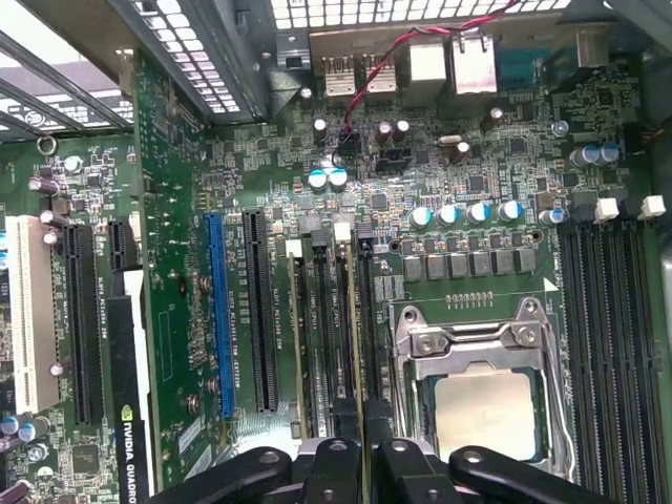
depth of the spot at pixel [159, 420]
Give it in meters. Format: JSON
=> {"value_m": 0.121}
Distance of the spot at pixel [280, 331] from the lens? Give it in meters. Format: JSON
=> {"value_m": 0.191}
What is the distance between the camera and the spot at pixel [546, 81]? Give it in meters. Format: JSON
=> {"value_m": 0.193}
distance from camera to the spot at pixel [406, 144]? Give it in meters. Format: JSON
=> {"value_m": 0.193}
